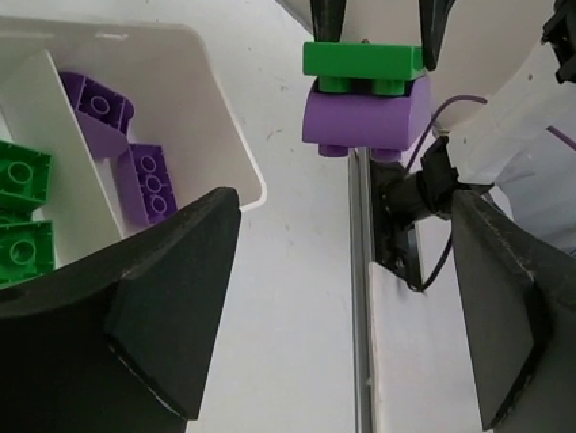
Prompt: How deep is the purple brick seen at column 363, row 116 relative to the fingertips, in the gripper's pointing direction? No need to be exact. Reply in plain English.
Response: 2 centimetres forward.

